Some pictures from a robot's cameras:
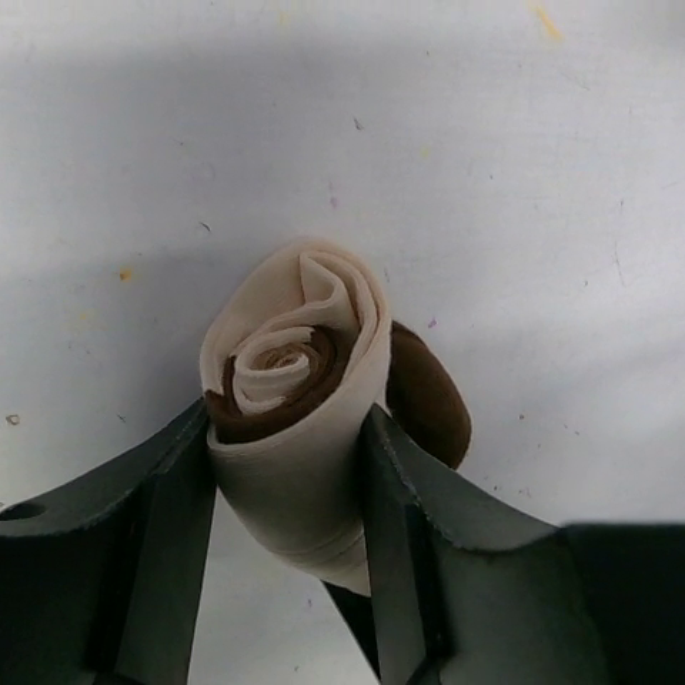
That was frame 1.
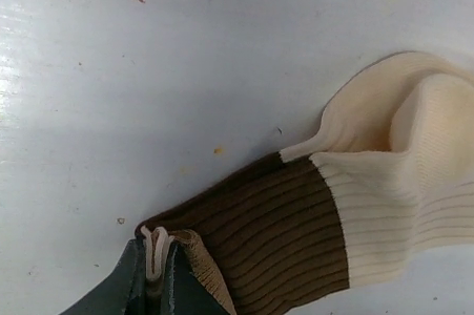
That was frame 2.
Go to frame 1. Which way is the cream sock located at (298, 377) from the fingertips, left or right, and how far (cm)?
right 0.3 cm

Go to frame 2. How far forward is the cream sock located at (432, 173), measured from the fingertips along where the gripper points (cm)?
approx. 2.0 cm

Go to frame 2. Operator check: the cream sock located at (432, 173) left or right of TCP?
right

